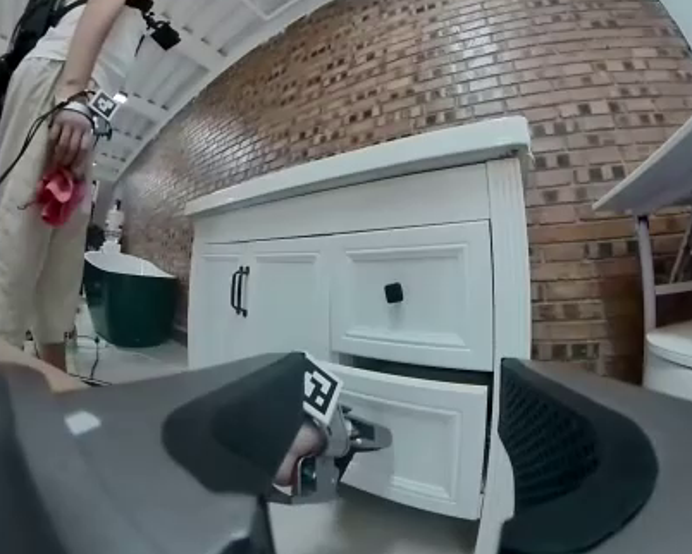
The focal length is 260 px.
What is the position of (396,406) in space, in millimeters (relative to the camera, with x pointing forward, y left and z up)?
(404, -75, -212)

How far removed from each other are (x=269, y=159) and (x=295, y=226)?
3.834 ft

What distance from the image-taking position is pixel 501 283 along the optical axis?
315 mm

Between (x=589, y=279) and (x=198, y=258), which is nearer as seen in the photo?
(x=589, y=279)

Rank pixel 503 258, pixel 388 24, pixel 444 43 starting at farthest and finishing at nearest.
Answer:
pixel 388 24
pixel 444 43
pixel 503 258

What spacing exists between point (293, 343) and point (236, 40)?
11.501 feet

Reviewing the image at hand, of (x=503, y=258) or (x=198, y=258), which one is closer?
(x=503, y=258)

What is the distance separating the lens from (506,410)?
0.272 feet

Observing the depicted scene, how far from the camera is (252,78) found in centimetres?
182.7

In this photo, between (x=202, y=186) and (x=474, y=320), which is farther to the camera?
(x=202, y=186)

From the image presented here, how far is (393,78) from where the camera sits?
97.6 centimetres

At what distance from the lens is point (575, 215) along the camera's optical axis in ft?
1.880

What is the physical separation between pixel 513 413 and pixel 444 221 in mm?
331

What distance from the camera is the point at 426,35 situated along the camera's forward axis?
2.853 feet

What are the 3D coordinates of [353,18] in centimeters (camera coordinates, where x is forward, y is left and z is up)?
(117.1, 2.8, 162.0)

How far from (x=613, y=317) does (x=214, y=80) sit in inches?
152.58

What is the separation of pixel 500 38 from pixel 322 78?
1.007 metres

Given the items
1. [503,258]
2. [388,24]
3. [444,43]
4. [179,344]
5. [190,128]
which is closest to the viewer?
[503,258]

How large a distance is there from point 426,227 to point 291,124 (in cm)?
138.9

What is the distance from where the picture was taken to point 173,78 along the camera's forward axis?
2.914 meters

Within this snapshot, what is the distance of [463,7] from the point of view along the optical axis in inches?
29.21

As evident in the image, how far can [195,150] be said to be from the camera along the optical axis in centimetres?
234.4

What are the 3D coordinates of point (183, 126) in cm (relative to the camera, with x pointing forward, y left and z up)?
(282.9, 218.4, 181.7)
